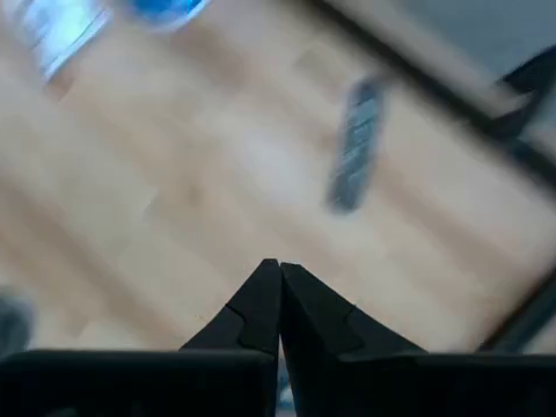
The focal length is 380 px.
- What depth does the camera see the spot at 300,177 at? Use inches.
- 14.5 in or so.
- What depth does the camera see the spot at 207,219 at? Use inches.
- 14.6 in or so.
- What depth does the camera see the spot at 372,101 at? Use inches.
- 14.4 in or so.
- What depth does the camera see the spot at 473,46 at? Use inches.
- 14.7 in or so.
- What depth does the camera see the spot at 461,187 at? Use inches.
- 14.2 in or so.
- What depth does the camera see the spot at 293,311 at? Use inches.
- 3.2 in or so.
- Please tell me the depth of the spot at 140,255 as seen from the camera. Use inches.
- 14.7 in or so.
